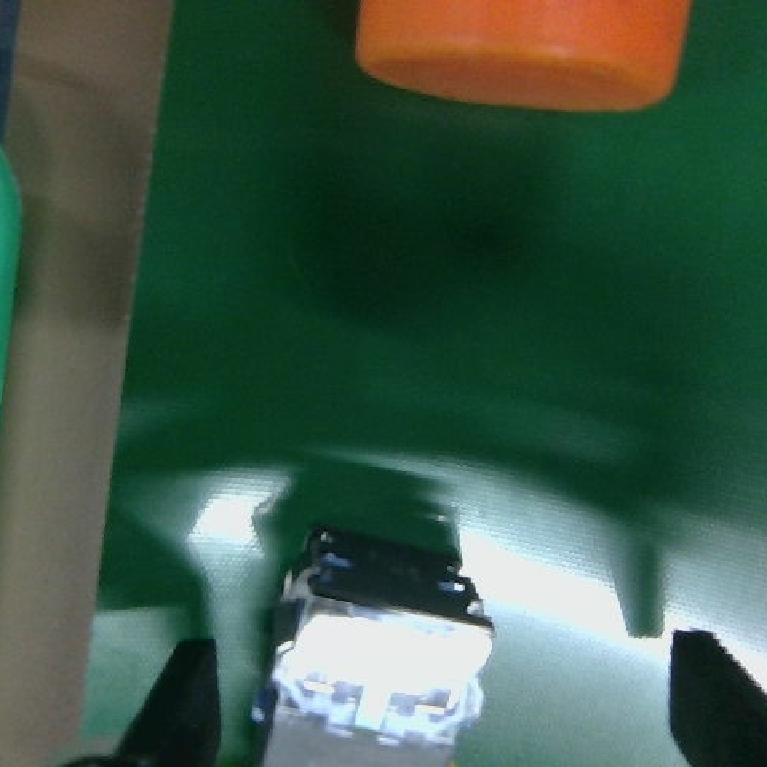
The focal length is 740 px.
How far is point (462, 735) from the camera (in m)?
0.155
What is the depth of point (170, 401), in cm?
13.7
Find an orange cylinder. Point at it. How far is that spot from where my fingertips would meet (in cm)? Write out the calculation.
Where the fingertips would meet: pixel (439, 656), depth ≈ 16.0 cm
Orange cylinder: pixel (545, 55), depth ≈ 9.9 cm
Ahead = object depth - fingertip depth = 9.9 - 16.0 = -6.1 cm
Right of the fingertips ≈ 1.0 cm
Down from the fingertips ≈ -10.4 cm
Distance = √(ahead² + right² + down²) = √((-6.1)² + 1.0² + (-10.4)²) = 12.1 cm
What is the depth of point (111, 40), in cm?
18.4
